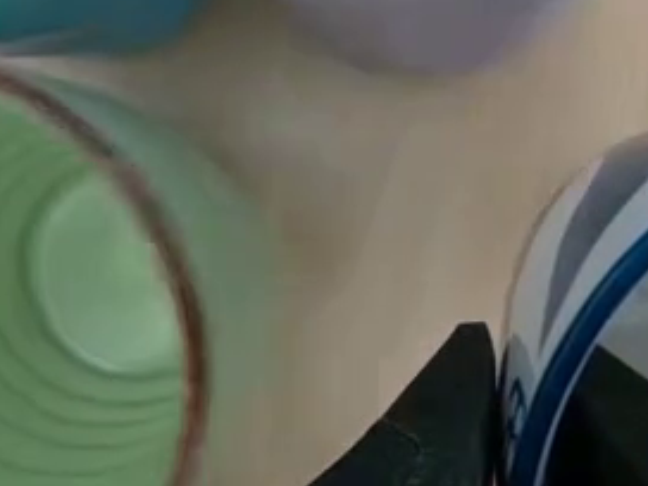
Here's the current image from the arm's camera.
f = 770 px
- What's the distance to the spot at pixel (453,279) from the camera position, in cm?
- The camera is separated from the spot at pixel (453,279) by 23 centimeters.
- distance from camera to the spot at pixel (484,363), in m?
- The spot at pixel (484,363) lies at roughly 0.09 meters from the camera.
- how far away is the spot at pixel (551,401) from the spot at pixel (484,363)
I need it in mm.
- The direct distance between the spot at pixel (484,363) and the spot at pixel (551,401) works out to 15 millimeters.
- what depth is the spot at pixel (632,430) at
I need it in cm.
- The z-distance from the camera to the spot at pixel (632,430) is 7 centimeters.
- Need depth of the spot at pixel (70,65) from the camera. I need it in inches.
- Measured from the camera, the spot at pixel (70,65) is 9 inches away.
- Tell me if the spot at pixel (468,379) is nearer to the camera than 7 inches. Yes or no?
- yes
